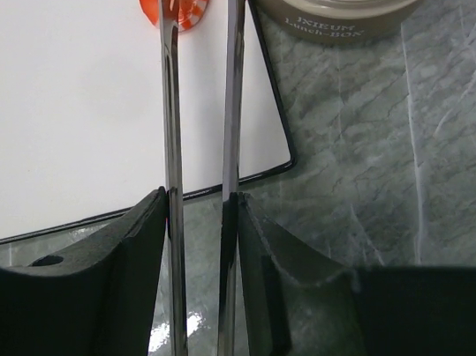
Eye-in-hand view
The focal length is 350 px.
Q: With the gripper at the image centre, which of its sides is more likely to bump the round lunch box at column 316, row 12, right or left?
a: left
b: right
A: b
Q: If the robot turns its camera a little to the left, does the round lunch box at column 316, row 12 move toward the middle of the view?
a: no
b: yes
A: a
